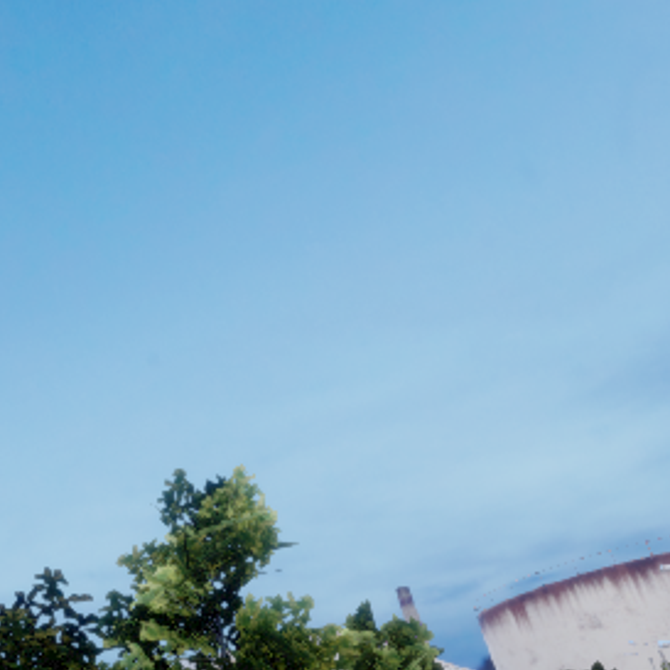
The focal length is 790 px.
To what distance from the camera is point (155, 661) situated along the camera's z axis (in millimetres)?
11952

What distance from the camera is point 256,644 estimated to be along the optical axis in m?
11.7

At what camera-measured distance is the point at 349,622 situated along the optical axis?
25337mm

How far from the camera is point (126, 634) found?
12115 mm

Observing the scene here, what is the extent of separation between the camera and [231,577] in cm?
1147

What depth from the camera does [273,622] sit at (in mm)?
12142

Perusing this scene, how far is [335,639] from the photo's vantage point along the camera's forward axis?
12174 mm

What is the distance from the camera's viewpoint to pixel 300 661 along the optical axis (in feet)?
37.2
